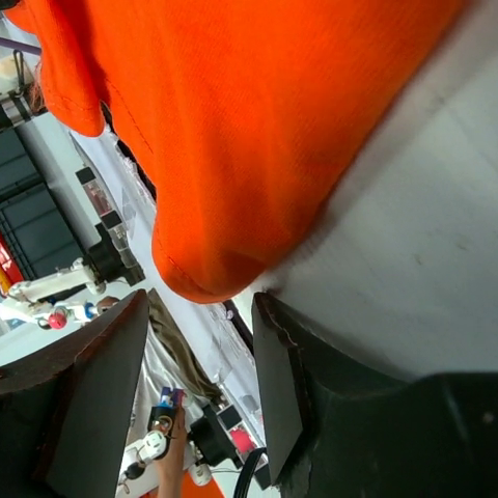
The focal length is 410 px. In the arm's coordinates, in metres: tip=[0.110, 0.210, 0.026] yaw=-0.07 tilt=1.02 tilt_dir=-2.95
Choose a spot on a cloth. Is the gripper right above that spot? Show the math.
Cloth: pixel (246, 104)
Going straight down, the gripper lands at: (201, 300)
Error right in the picture ~ 0.003 m
Error up in the picture ~ 0.088 m
Picture right, in the arm's axes = (cos(yaw), sin(yaw)) = (cos(-0.07), sin(-0.07)) = (0.998, -0.070)
Picture up, in the arm's axes = (-sin(yaw), cos(yaw)) = (0.070, 0.998)
Move = error right * picture right + error up * picture up = 0.003 * (0.998, -0.070) + 0.088 * (0.070, 0.998) = (0.009, 0.088) m
New position = tip + move = (0.110, 0.210) + (0.009, 0.088) = (0.119, 0.298) m
Length of the move = sqrt(0.009**2 + 0.088**2) = 0.088 m
Lined up (within 0.02 m)? 0.088 >= 0.02, so no
